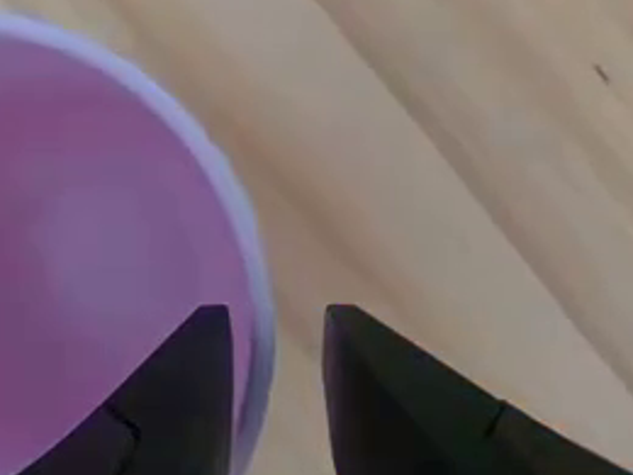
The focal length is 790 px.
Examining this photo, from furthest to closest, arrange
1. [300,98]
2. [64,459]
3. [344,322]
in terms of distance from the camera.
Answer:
[300,98] > [344,322] > [64,459]

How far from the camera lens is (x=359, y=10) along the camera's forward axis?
0.192 meters

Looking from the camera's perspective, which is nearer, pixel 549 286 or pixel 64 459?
pixel 64 459

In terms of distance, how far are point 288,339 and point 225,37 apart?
0.076m

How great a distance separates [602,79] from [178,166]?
0.103 meters

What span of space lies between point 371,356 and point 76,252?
0.111m

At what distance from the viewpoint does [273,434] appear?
0.649 feet

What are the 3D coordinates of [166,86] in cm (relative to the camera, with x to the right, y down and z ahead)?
(-3.7, -3.7, 19.1)

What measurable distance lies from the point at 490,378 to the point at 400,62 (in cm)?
8.0

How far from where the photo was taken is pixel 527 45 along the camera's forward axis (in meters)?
0.195

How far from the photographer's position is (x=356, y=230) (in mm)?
196

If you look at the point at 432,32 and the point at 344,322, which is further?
the point at 432,32

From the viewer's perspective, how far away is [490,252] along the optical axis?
19.8 centimetres

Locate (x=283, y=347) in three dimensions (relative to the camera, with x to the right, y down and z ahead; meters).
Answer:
(-0.009, 0.027, 0.197)

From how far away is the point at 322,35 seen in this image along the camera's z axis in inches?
7.56

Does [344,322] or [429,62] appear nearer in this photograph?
[344,322]

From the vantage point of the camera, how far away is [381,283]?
0.645ft

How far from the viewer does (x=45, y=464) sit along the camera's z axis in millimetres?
62

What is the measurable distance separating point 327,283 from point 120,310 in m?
0.051

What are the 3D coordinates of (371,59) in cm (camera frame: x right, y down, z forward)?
(1.3, -4.3, 19.3)

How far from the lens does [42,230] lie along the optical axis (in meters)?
0.178

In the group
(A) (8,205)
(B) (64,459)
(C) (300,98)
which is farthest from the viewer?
(C) (300,98)

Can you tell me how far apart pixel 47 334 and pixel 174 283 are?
32 millimetres
